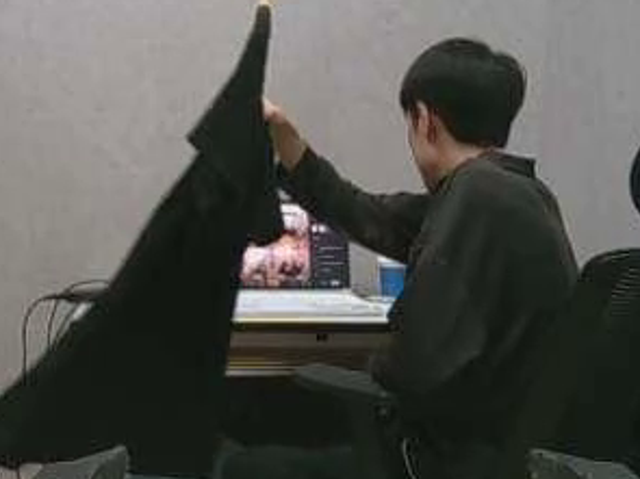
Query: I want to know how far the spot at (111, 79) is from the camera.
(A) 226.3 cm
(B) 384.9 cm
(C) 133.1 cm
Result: A
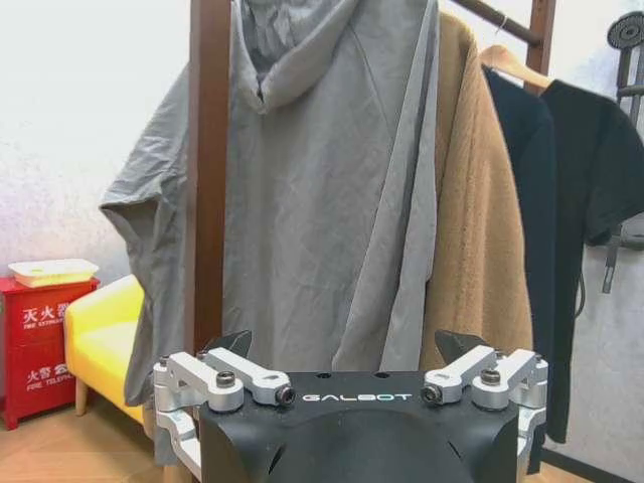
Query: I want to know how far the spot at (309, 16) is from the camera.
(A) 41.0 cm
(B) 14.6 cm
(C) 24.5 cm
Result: A
